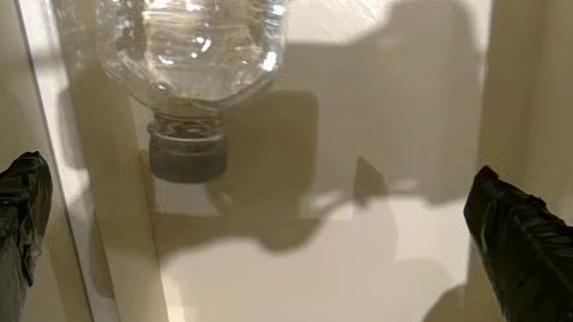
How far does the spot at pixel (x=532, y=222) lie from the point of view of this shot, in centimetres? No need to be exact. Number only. 11
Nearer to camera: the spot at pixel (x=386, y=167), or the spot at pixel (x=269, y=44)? spot at pixel (x=269, y=44)
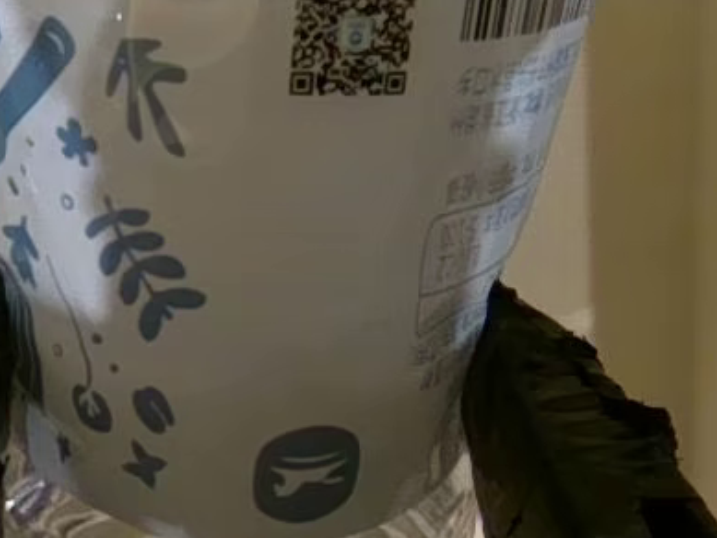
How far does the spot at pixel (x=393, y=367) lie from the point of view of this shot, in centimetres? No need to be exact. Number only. 11
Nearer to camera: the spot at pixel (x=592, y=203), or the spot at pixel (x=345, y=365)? spot at pixel (x=345, y=365)
